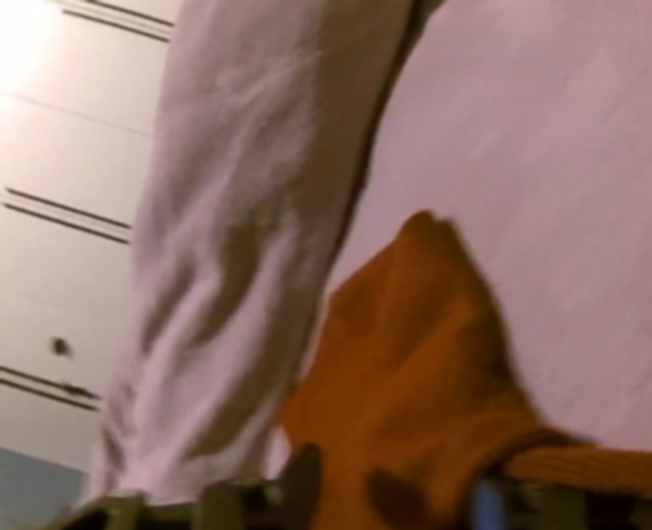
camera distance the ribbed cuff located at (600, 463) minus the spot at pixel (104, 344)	-212.8 cm
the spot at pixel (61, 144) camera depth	194.4 cm
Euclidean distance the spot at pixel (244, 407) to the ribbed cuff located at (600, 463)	35.4 cm
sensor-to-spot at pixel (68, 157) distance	196.4 cm
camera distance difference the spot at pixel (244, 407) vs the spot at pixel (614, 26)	25.1 cm
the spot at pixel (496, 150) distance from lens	21.8 cm
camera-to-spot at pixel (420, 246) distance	21.5 cm
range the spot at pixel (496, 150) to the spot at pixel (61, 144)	209.8 cm
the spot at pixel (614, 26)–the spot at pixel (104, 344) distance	234.5 cm
